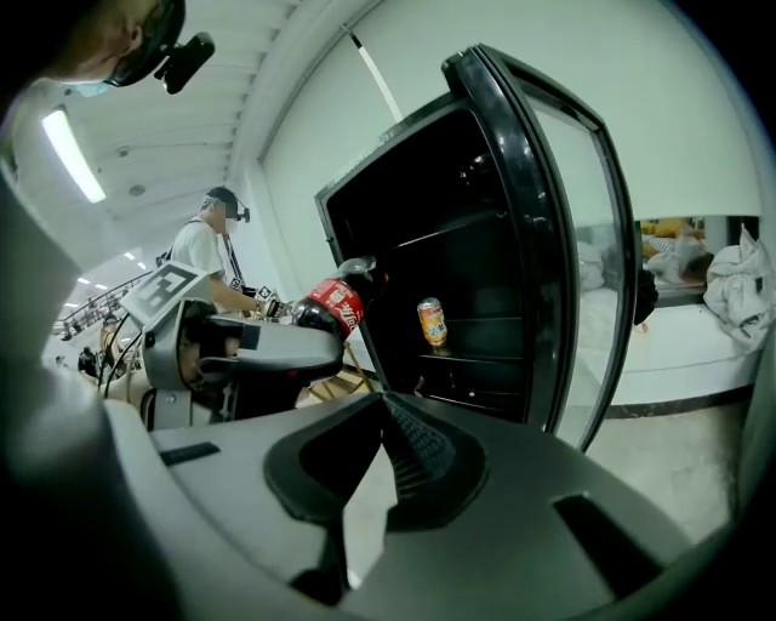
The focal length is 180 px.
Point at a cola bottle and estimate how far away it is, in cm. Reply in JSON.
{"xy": [335, 307], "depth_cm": 15.9}
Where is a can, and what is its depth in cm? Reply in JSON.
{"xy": [429, 309], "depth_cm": 45.2}
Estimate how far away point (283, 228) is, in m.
1.784
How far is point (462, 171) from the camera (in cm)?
22.7
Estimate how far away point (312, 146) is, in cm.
106.1
